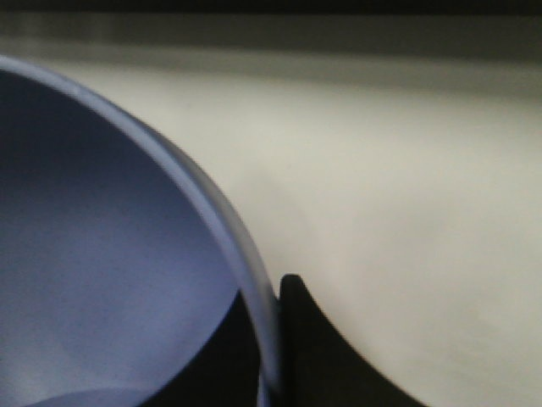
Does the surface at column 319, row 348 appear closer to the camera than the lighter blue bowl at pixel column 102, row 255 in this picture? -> Yes
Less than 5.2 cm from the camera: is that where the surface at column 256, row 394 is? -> No
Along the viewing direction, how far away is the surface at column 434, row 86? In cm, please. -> 30.1 cm
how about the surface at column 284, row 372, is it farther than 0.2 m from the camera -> No
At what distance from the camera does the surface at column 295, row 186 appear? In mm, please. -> 379 mm
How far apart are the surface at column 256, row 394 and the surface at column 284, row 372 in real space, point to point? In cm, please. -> 2.3 cm
